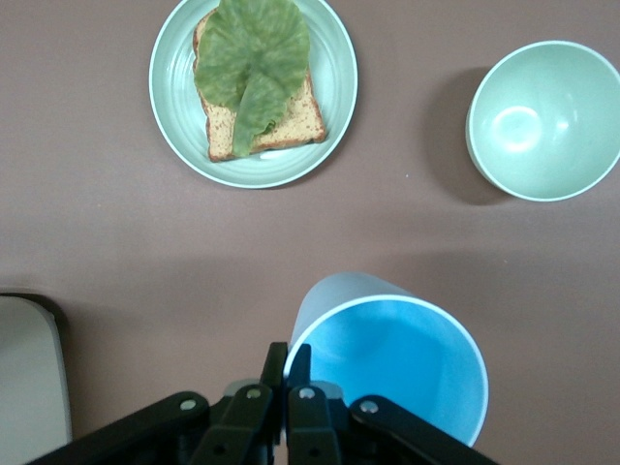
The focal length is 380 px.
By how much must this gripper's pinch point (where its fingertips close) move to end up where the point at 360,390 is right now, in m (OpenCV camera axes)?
(0.036, 0.020, 0.034)

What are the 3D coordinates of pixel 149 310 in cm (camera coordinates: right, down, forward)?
(-17.7, 8.0, 40.5)

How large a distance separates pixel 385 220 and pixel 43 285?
0.376 meters

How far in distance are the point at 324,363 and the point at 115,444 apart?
13.4 cm

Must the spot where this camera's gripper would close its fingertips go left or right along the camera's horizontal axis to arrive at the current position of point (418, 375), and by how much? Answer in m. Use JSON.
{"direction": "right", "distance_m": 0.060}

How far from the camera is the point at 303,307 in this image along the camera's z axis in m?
0.181

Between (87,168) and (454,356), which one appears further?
(87,168)

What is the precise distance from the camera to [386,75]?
0.371 m

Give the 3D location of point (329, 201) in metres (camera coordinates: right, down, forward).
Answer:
(0.017, -0.037, 0.386)

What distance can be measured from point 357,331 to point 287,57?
0.845 feet

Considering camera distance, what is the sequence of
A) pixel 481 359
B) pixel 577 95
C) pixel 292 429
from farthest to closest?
pixel 577 95
pixel 481 359
pixel 292 429

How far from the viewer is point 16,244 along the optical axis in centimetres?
40.3

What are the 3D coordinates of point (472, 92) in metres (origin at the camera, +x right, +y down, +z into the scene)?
(0.158, -0.143, 0.370)

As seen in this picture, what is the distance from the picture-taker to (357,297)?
132 millimetres

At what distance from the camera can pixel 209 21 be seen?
13.60 inches

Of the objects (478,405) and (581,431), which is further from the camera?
(581,431)

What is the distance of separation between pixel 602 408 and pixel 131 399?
1.676 ft

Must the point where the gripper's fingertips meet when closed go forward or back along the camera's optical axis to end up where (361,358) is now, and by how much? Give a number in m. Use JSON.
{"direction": "forward", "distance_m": 0.049}

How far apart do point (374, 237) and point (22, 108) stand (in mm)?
389

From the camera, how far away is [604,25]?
0.360m

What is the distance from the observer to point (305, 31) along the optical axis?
33.6cm

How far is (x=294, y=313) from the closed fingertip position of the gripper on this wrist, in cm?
23.5

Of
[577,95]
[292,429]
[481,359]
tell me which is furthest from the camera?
[577,95]

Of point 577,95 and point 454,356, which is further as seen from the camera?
point 577,95

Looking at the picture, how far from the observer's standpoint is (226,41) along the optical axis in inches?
13.68

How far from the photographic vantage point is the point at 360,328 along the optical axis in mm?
216

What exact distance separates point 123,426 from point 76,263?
36.7 cm
